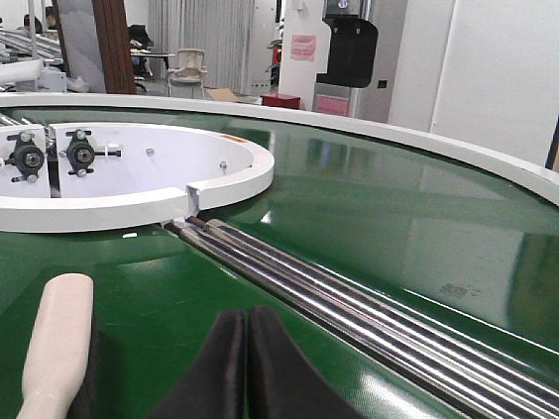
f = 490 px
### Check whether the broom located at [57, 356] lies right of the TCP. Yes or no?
No.

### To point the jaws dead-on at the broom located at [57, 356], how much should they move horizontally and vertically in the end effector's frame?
Left: 4.4 in and down: 4.5 in.

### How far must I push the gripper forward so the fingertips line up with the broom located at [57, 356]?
6.0 in.

